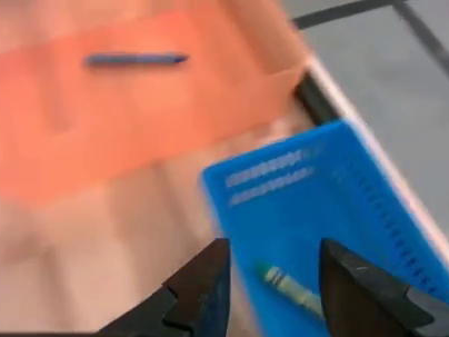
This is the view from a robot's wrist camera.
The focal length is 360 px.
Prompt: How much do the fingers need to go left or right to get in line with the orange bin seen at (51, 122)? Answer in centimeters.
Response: 17.6 cm to the left

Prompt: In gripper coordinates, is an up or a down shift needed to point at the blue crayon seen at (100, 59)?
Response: up

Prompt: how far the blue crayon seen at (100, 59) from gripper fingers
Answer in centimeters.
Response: 29.6 cm

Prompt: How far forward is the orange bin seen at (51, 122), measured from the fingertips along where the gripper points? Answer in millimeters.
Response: 209 mm

